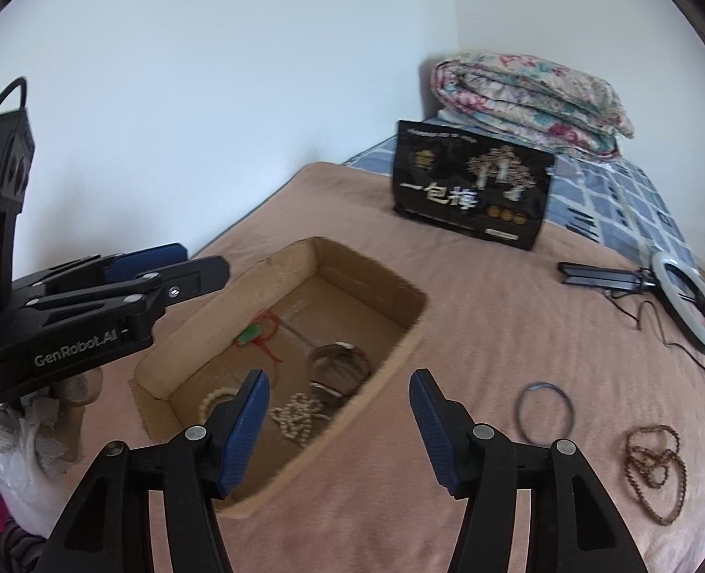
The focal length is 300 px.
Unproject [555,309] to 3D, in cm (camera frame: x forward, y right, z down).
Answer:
(30.5, 25.3, 2.6)

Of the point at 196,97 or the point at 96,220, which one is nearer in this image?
the point at 96,220

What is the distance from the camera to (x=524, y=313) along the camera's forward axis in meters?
0.31

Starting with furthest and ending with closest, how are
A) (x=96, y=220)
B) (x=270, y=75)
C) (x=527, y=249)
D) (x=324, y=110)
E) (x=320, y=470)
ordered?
(x=324, y=110) > (x=270, y=75) > (x=527, y=249) > (x=96, y=220) > (x=320, y=470)

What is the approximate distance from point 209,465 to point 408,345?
0.681 feet

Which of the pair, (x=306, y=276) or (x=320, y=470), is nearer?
(x=320, y=470)

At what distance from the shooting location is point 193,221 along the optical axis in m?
0.42

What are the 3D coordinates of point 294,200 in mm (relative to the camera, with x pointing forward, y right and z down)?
(514, -103, -156)

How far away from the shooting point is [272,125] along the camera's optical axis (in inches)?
18.72

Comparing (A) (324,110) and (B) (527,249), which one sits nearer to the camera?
(B) (527,249)

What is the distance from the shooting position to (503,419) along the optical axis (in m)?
0.23

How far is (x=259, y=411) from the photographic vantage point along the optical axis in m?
0.10

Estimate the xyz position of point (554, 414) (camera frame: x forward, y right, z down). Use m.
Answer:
(0.217, 0.197, 0.120)

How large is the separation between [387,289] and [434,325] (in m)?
0.07

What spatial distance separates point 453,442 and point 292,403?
207 millimetres

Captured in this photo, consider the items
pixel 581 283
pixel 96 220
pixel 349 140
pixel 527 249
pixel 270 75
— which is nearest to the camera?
pixel 96 220

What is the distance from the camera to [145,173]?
1.043 ft

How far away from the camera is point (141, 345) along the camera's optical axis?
0.08 metres

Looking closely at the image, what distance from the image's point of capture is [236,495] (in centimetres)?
18.9

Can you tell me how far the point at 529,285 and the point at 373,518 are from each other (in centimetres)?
32.1

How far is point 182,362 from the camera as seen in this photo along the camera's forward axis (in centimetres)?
26.1

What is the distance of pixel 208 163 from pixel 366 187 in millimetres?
282

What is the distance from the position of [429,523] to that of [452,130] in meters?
0.44
